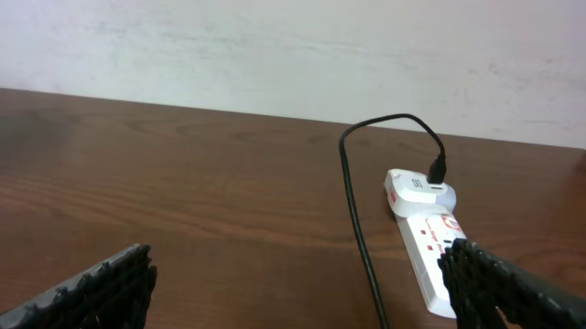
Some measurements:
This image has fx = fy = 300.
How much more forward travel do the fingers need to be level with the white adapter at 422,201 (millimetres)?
208 millimetres
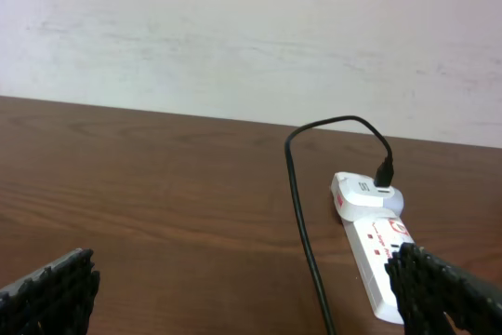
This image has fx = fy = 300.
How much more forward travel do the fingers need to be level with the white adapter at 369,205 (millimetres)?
207 millimetres
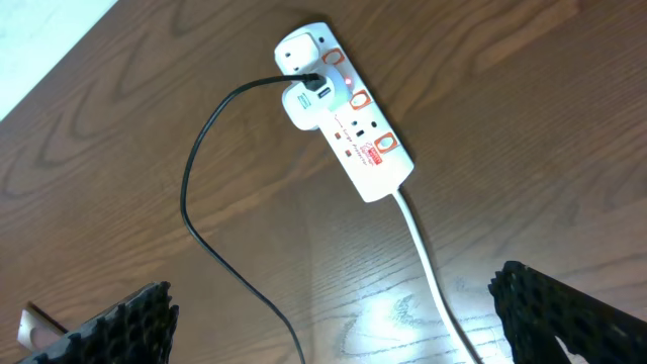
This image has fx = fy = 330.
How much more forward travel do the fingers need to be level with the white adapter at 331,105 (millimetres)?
260 millimetres
